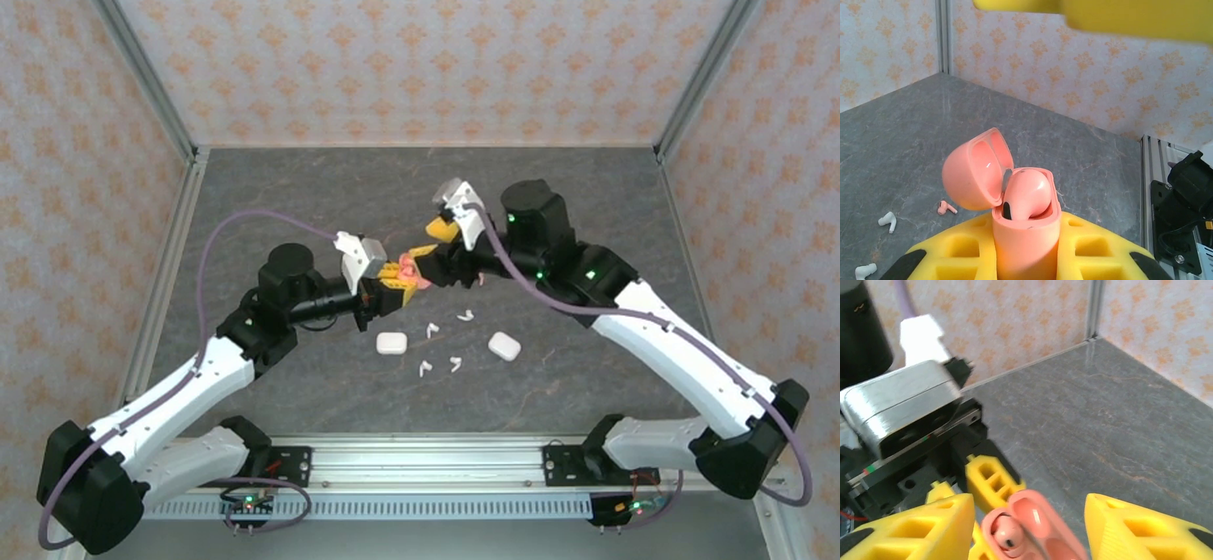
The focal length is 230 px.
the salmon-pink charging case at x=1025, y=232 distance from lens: 0.06 meters
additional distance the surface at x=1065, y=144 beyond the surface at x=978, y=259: 0.54 meters
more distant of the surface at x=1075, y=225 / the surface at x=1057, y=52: the surface at x=1057, y=52
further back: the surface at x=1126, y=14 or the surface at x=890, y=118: the surface at x=890, y=118
